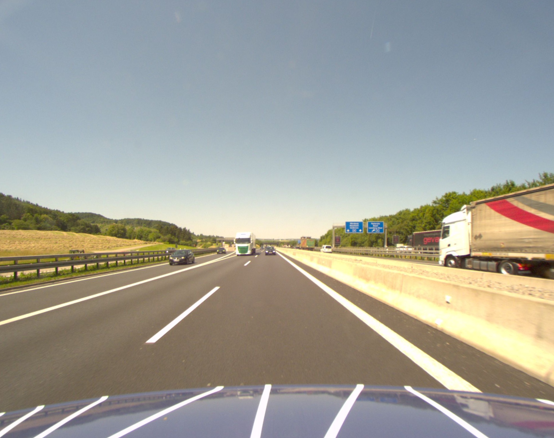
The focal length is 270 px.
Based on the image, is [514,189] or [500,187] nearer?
[514,189]

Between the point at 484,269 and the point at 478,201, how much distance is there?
4869 cm

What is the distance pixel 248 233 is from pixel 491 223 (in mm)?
35984

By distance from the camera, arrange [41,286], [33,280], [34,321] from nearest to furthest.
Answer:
[34,321] → [41,286] → [33,280]

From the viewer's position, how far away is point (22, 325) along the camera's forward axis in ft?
19.3

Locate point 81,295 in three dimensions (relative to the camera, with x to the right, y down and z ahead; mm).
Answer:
(-7314, 2870, 9644)

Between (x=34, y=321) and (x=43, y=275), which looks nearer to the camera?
(x=34, y=321)

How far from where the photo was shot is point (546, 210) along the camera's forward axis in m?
11.6

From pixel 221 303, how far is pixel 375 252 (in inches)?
1754

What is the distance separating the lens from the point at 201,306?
7453 millimetres

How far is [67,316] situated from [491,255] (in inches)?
710

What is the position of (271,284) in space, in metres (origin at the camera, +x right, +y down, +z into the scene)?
(-0.27, 2.81, 11.44)

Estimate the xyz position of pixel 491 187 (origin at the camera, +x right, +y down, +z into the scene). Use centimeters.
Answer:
(4357, -617, 5830)

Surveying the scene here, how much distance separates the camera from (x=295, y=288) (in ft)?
33.4

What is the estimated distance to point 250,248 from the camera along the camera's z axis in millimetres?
44440

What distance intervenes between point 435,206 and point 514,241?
6433 cm

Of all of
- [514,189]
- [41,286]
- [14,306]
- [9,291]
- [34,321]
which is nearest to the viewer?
[34,321]

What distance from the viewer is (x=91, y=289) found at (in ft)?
36.2

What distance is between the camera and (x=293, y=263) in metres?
23.0

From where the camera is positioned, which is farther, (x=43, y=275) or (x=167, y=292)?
(x=43, y=275)

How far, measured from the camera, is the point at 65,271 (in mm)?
16621

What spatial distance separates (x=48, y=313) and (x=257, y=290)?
20.3 ft

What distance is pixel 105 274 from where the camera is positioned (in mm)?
17692
